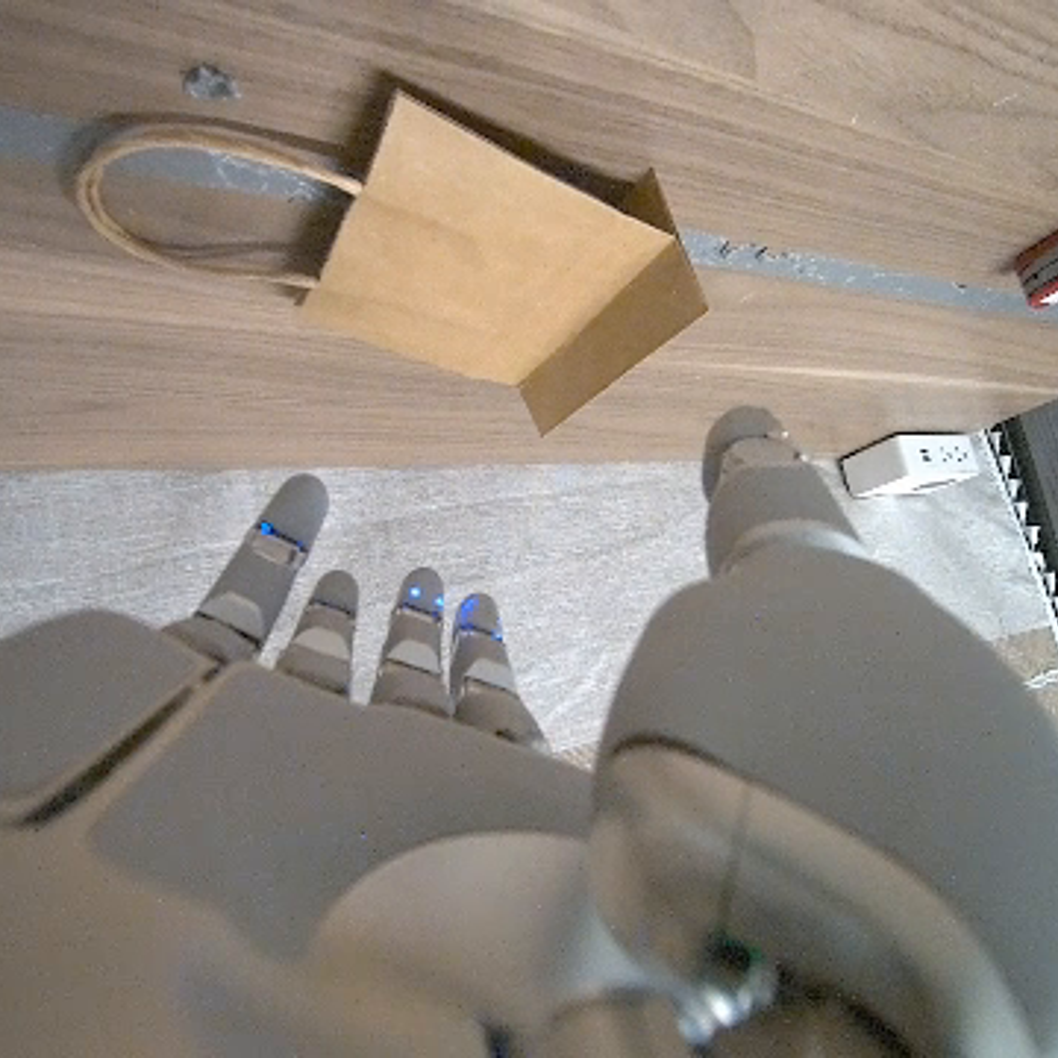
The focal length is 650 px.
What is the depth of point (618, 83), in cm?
22.3
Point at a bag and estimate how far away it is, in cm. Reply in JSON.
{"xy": [524, 283], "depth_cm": 27.1}
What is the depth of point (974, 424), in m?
0.757
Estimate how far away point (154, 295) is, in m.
0.276
